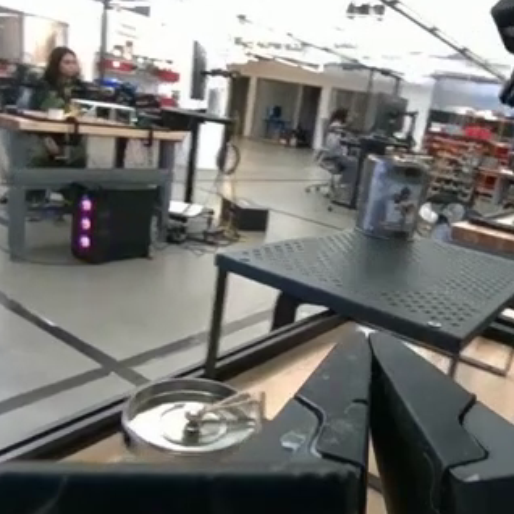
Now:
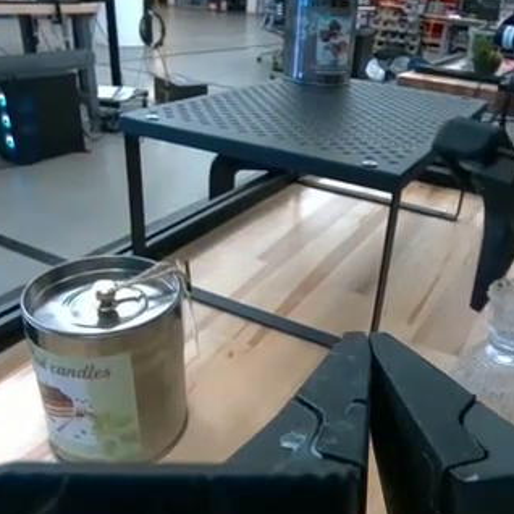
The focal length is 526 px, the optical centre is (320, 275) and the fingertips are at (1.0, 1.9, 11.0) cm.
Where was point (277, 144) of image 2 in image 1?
[352, 296]
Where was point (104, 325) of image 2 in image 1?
[187, 443]
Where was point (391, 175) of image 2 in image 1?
[454, 337]
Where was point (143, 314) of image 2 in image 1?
[223, 438]
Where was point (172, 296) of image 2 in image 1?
[248, 424]
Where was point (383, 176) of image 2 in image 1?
[447, 338]
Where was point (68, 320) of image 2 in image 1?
[159, 434]
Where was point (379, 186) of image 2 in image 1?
[440, 346]
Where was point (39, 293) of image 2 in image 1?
[137, 405]
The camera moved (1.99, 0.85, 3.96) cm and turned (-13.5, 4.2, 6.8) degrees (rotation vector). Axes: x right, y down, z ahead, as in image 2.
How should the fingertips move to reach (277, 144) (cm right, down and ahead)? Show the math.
In image 1: (352, 296)
Lens distortion: small
Corrected for the turn = (352, 296) rotated by (13.5, -4.2, -6.8) degrees = (308, 169)
Shift in x = 308 - 277 = 31 px
Pixels from centre = 308 - 320 = -12 px
Depth = (focal length * move right - pixels from centre * move ahead) / shift = (526 * 1.99 - (-12) * 3.96) / 31 = (1046.74 - (-47.52)) / 31 = 1094.26 / 31 = 35.3 cm
Right of the camera = (x - centre x) * depth / focal length = (277 - 320) * 35.3 / 526 = -2.9 cm
Down from the camera = (y - centre y) * depth / focal length = (144 - 275) * 35.3 / 526 = -8.8 cm
From the fingertips = (right, down, depth) - fingertips = (-2.9, -8.8, 35.3) - (1.0, 1.9, 11.0) = (-3.9, -10.7, 24.3) cm
Between the fingers? no
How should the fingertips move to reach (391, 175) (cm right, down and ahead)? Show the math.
In image 1: (454, 337)
Lens distortion: small
Corrected for the turn = (454, 337) rotated by (13.5, -4.2, -6.8) degrees = (413, 199)
Shift in y = 199 - 175 = 24 px
Pixels from centre = 199 - 275 = -76 px
Depth = (focal length * move down - pixels from centre * move ahead) / shift = (526 * 0.85 - (-76) * 3.96) / 24 = (447.1 - (-300.96)) / 24 = 748.06 / 24 = 31.2 cm
Right of the camera = (x - centre x) * depth / focal length = (391 - 320) * 31.2 / 526 = 4.2 cm
Down from the camera = (y - centre y) * depth / focal length = (175 - 275) * 31.2 / 526 = -5.9 cm
From the fingertips = (right, down, depth) - fingertips = (4.2, -5.9, 31.2) - (1.0, 1.9, 11.0) = (3.2, -7.8, 20.2) cm
Between the fingers? no
